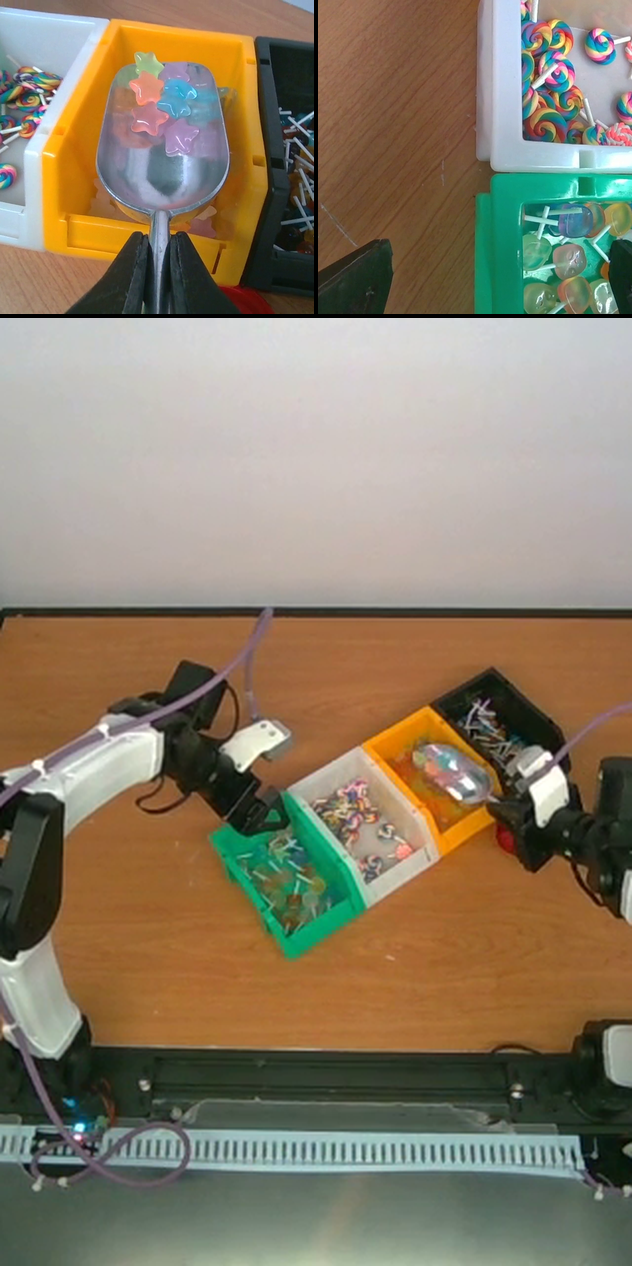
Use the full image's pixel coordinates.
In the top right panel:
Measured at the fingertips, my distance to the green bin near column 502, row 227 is 0.016 metres.
